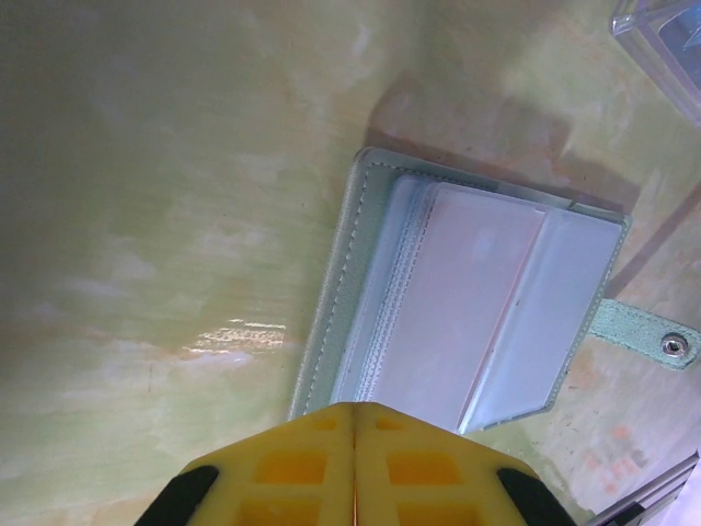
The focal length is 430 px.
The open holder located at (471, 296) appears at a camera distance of 13.7 cm.
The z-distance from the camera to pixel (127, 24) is 7.2 cm.
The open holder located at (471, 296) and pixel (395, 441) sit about 7.5 cm from each other.
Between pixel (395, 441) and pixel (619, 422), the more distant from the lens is pixel (619, 422).
